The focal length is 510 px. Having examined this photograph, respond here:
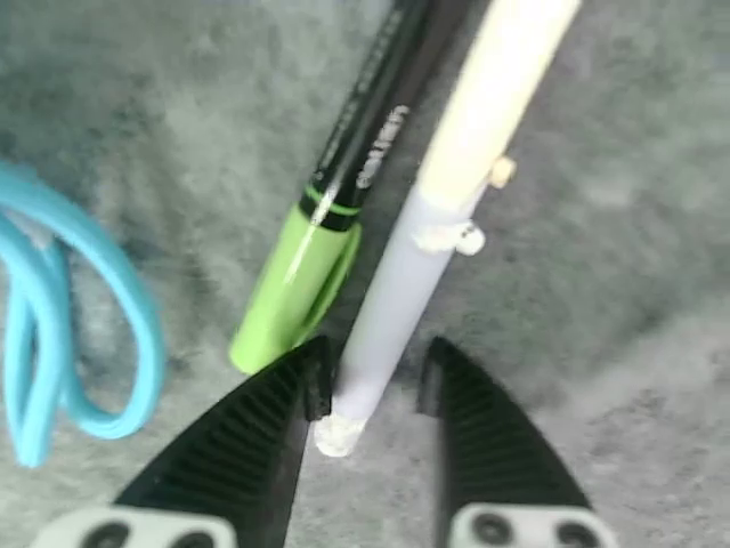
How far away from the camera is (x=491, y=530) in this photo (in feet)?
0.240

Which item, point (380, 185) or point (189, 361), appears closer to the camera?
point (380, 185)

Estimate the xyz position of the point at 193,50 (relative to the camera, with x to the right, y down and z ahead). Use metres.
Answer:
(-0.031, -0.038, 0.089)

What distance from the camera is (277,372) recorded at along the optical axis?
0.107 m

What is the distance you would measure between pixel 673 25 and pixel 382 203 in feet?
0.186

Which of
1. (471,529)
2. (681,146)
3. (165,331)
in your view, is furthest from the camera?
(165,331)

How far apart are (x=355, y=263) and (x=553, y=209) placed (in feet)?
0.135

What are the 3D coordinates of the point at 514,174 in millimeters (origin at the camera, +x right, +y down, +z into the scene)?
(26, -19, 97)

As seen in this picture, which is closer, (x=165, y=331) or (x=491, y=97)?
(x=491, y=97)

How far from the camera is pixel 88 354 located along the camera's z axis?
0.123 meters

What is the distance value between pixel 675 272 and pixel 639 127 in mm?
33

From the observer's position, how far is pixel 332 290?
0.108 meters

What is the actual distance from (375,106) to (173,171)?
42mm

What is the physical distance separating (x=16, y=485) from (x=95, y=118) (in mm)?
119

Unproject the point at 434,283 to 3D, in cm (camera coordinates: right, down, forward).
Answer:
(1.2, 0.2, 10.3)

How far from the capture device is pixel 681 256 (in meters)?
0.104

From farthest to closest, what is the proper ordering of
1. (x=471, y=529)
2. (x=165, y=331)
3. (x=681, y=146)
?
(x=165, y=331) > (x=681, y=146) > (x=471, y=529)

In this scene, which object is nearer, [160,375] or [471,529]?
[471,529]

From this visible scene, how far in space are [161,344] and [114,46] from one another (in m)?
0.057

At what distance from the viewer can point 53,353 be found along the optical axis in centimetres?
10.0

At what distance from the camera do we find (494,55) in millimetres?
79

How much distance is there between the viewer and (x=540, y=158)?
0.312 ft

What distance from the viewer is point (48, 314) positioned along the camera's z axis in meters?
0.097
